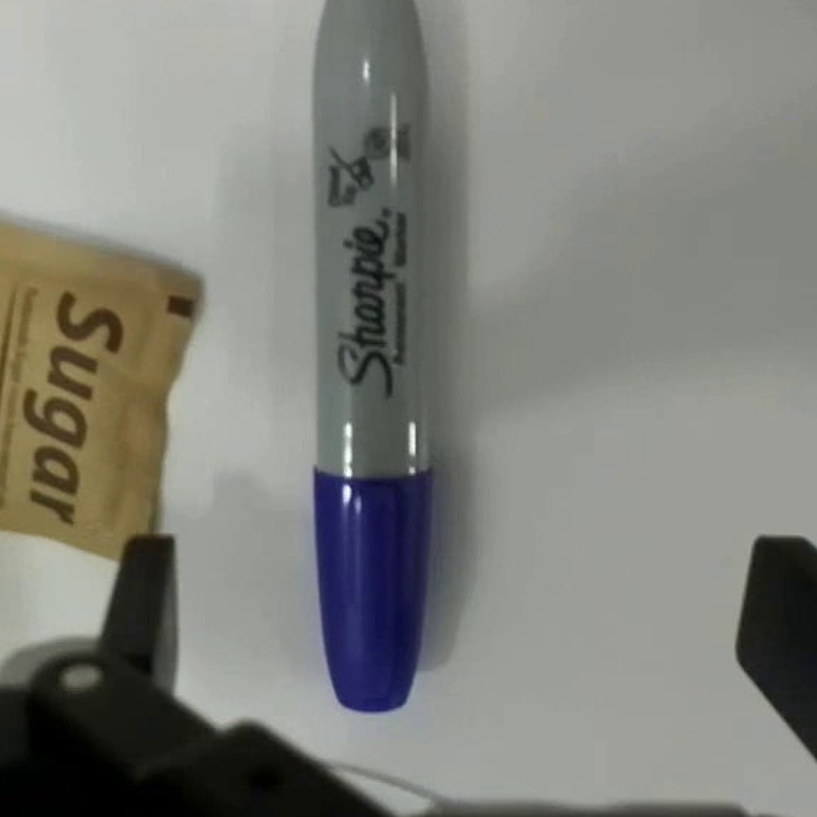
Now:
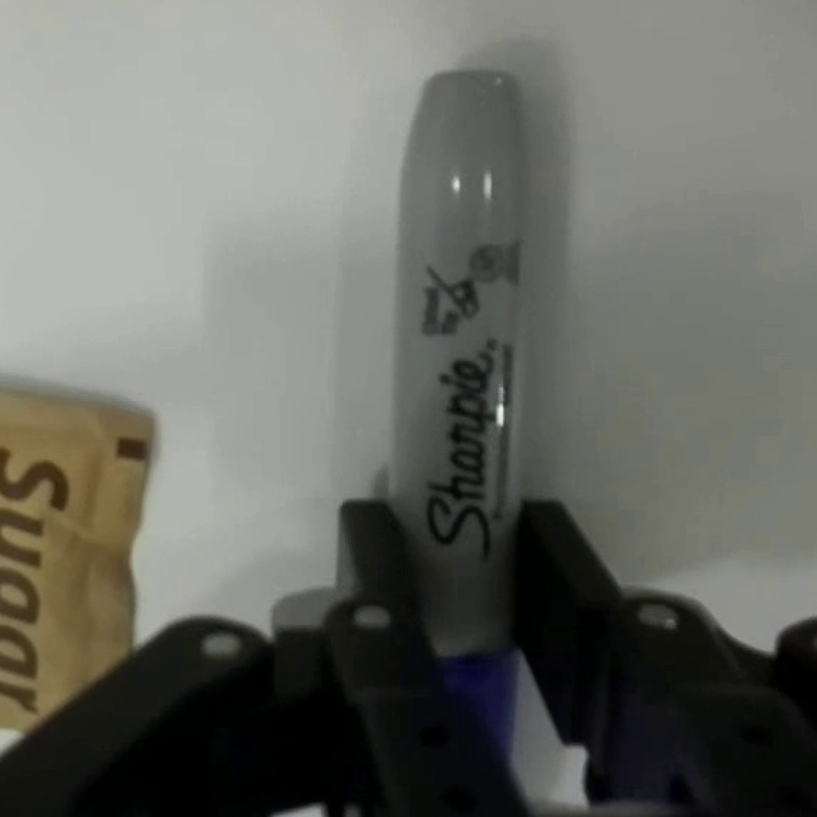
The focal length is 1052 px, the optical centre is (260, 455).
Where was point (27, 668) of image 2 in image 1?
[70, 486]
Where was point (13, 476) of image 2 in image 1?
[76, 319]
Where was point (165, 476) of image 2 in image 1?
[204, 333]
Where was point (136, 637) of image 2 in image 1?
[165, 469]
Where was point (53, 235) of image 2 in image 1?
[130, 111]
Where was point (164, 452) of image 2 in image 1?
[206, 312]
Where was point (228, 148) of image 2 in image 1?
[293, 50]
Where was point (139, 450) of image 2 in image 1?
[187, 308]
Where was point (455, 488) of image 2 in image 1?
moved
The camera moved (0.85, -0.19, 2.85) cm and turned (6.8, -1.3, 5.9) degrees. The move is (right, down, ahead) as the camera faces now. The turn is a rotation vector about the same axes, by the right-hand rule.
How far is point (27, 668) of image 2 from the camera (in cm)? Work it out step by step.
Match in image 1: (70, 486)
Lens distortion: small
Corrected for the turn = (70, 486) rotated by (-6.8, 1.3, -5.9) degrees = (103, 630)
Shift in x = 103 - 27 = 76 px
Pixels from centre = 103 - 260 = -157 px
Depth = (focal length * move right - pixels from centre * move ahead) / shift = (1052 * 0.85 - (-157) * 2.85) / 76 = (894.2 - (-447.45)) / 76 = 1341.65 / 76 = 17.7 cm
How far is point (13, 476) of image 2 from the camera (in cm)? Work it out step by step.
Match in image 1: (76, 319)
Lens distortion: small
Corrected for the turn = (76, 319) rotated by (-6.8, 1.3, -5.9) degrees = (95, 463)
Shift in x = 95 - 13 = 82 px
Pixels from centre = 95 - 260 = -165 px
Depth = (focal length * move right - pixels from centre * move ahead) / shift = (1052 * 0.85 - (-165) * 2.85) / 82 = (894.2 - (-470.25)) / 82 = 1364.45 / 82 = 16.6 cm
